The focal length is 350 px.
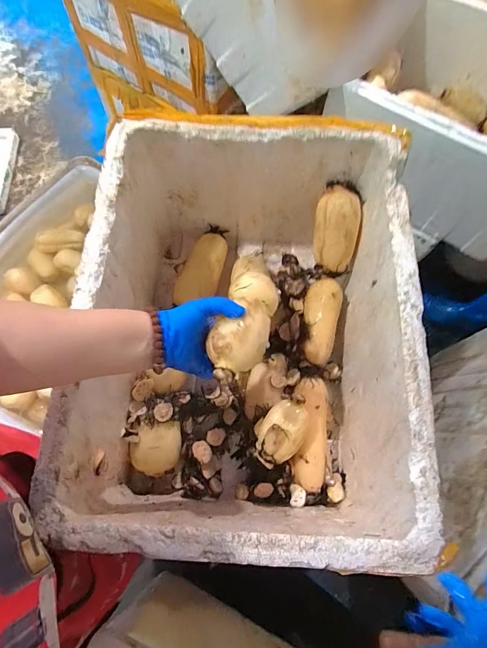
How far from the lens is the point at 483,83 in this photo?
3.679 ft

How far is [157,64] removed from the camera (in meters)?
1.146

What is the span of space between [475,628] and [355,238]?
1.688 feet

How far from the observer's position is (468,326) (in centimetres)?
130.5

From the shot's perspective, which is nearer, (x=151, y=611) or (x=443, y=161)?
(x=151, y=611)

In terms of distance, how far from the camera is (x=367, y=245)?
599 millimetres

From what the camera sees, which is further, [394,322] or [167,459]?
[167,459]

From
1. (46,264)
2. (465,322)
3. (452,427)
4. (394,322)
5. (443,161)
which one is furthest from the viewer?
(465,322)

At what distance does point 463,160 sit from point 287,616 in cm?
131.9

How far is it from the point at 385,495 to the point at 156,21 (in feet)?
4.178

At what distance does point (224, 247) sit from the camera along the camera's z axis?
2.382ft

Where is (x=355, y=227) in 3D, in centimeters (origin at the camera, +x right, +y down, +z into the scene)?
(18.6, -15.9, 59.7)

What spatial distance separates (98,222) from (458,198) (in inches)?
36.32

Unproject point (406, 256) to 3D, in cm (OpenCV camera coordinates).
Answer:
(22.0, -8.9, 48.0)

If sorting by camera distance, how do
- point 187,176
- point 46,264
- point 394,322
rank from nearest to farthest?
point 394,322, point 187,176, point 46,264

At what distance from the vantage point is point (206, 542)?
34.8cm

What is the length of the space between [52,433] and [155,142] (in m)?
0.458

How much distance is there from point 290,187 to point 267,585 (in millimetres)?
1154

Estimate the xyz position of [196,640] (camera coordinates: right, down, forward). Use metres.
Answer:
(-0.097, 0.663, 0.677)

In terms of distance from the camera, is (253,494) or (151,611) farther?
(151,611)

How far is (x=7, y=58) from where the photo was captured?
2083 mm

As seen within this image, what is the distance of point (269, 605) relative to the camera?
1004 millimetres

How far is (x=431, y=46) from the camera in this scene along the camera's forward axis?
1.126 metres
